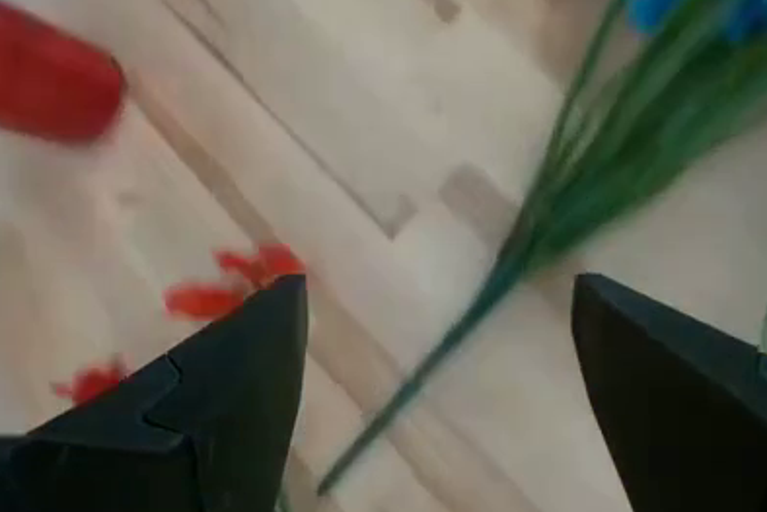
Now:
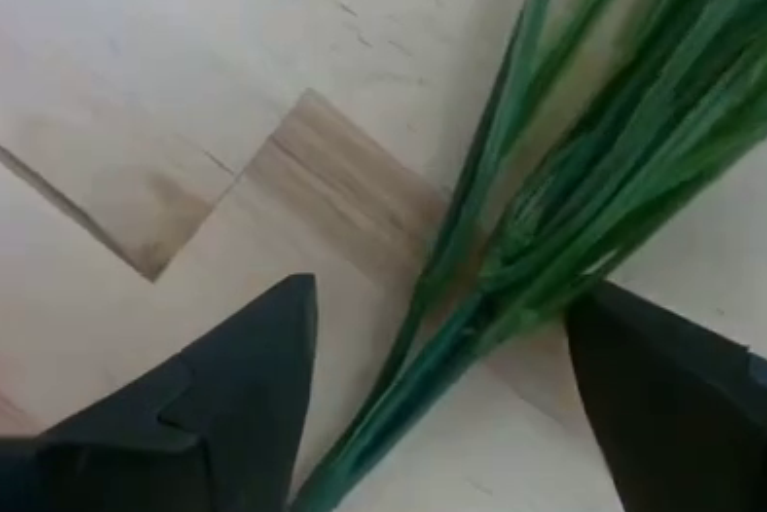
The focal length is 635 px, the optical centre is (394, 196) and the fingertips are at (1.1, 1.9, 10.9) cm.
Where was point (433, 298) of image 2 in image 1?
[509, 247]
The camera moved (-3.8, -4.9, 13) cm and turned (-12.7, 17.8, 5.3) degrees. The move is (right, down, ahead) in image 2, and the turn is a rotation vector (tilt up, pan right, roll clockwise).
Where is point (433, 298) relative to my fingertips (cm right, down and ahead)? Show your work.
In image 1: (509, 247)
Lens distortion: small
With the camera's turn undone = (509, 247) rotated by (12.7, -17.8, -5.3) degrees = (307, 103)
Parallax in y = 103 - 298 = -195 px
Pixels from centre = 103 - 196 = -93 px
Depth = (focal length * move down - pixels from centre * move ahead) / parallax = (635 * (-4.9) - (-93) * 13) / (-195) = (-3111.5 - (-1209)) / (-195) = -1902.5 / (-195) = 9.8 cm
Right of the camera = (x - centre x) * depth / focal length = (433 - 394) * 9.8 / 635 = 0.6 cm
Down from the camera = (y - centre y) * depth / focal length = (298 - 196) * 9.8 / 635 = 1.6 cm
From the fingertips = (right, down, depth) - fingertips = (0.6, 1.6, 9.8) - (1.1, 1.9, 10.9) = (-0.5, -0.3, -1.1) cm
Between the fingers? yes
